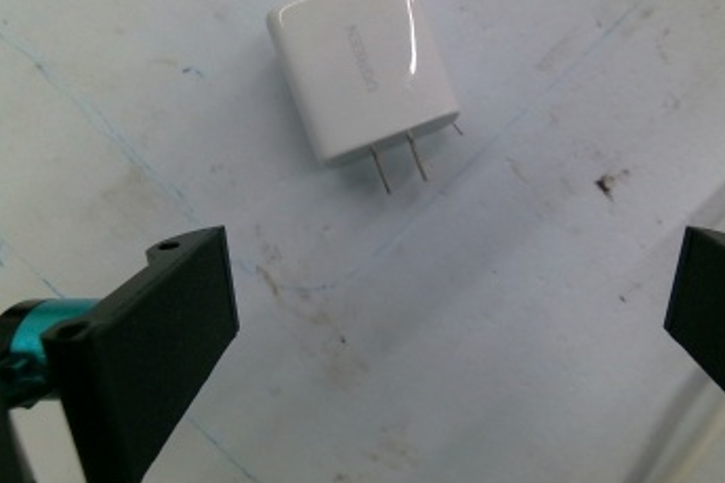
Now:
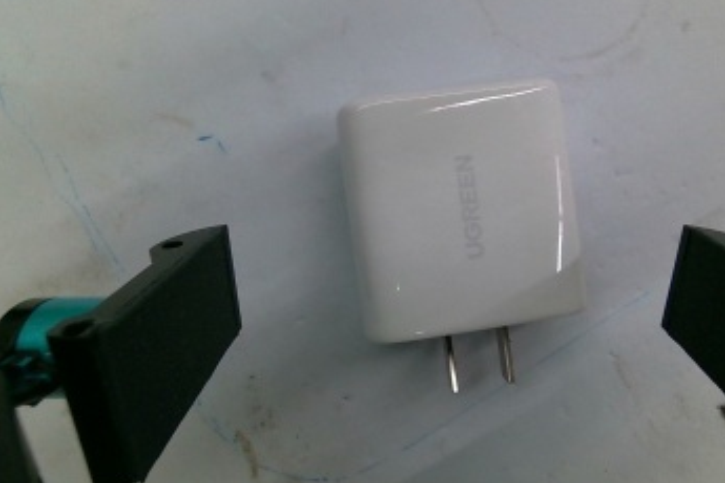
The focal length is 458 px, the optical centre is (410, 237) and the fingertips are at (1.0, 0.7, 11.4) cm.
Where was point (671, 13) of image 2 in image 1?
out of view
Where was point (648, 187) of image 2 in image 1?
[509, 34]
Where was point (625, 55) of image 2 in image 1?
out of view
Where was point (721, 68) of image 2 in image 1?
out of view
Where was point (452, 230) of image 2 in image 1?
[354, 76]
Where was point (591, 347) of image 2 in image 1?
[492, 158]
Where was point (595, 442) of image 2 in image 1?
[510, 224]
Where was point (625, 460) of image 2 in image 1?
[534, 234]
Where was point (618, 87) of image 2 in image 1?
out of view
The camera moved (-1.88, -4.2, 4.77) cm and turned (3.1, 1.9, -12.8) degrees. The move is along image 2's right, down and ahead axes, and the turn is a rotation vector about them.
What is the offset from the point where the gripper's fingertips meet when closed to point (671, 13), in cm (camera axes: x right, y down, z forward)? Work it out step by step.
Match in image 1: out of view, so can't triangulate
Estimated depth ≈ 12.1 cm
Right of the camera = (x - centre x) * depth / focal length = (671 - 410) * 12.1 / 458 = 6.9 cm
Down from the camera = (y - centre y) * depth / focal length = (13 - 237) * 12.1 / 458 = -5.9 cm
Offset = (right, down, depth) - fingertips = (6.9, -5.9, 12.1) - (1.0, 0.7, 11.4) = (5.9, -6.6, 0.7) cm
Would closing now pinch that exact spot? no
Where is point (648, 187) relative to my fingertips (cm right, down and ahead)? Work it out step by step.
Match in image 1: (509, 34)
Lens distortion: small
With the camera's turn undone = (509, 34) rotated by (-3.1, -1.9, 12.8) degrees = (530, 89)
Disparity in x = 530 - 648 = -118 px
Pixels from centre = 530 - 410 = 120 px
Depth = (focal length * move right - pixels from centre * move ahead) / disparity = (458 * (-1.88) - 120 * 4.77) / (-118) = (-861.04 - 572.4) / (-118) = -1433.44 / (-118) = 12.1 cm
Right of the camera = (x - centre x) * depth / focal length = (648 - 410) * 12.1 / 458 = 6.3 cm
Down from the camera = (y - centre y) * depth / focal length = (187 - 237) * 12.1 / 458 = -1.3 cm
Offset = (right, down, depth) - fingertips = (6.3, -1.3, 12.1) - (1.0, 0.7, 11.4) = (5.3, -2.0, 0.7) cm
Would closing now pinch that exact spot? no
